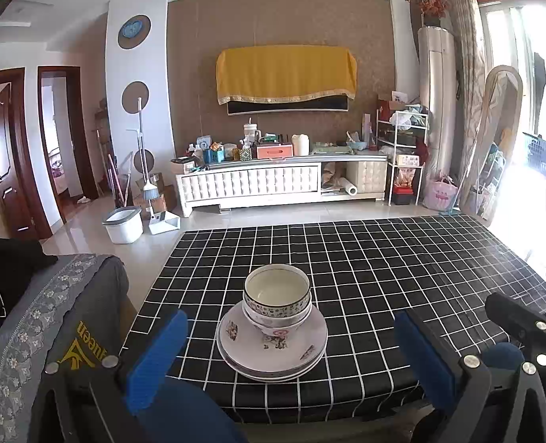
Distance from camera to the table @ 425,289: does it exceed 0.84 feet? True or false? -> True.
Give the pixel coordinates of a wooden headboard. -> Can't see any wooden headboard.
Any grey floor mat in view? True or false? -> False.
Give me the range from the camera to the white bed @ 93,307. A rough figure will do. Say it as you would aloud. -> White bed not found.
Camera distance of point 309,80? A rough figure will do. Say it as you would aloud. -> Six feet.
